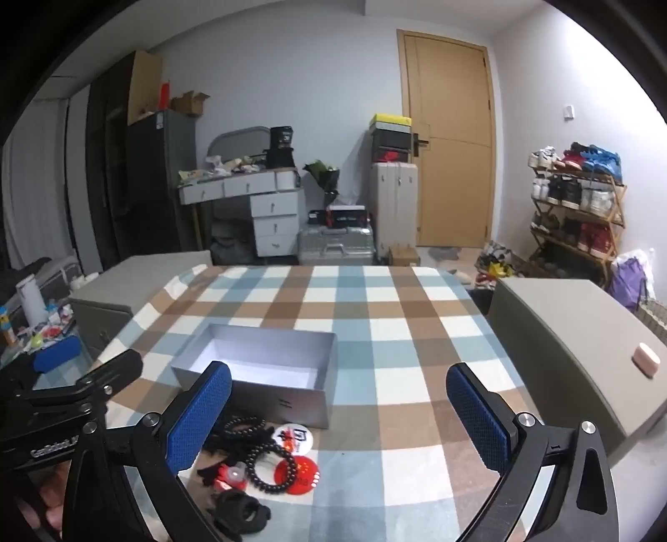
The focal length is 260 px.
Is the surface at <250, 390> more than 9.8 centimetres from where the picture was taken? True or false?
True.
Is the surface at <182, 216> more than 100 centimetres from where the picture was taken? True or false?
True.
Is the surface at <552, 233> more than 69 centimetres from where the picture was taken? True or false?
True.
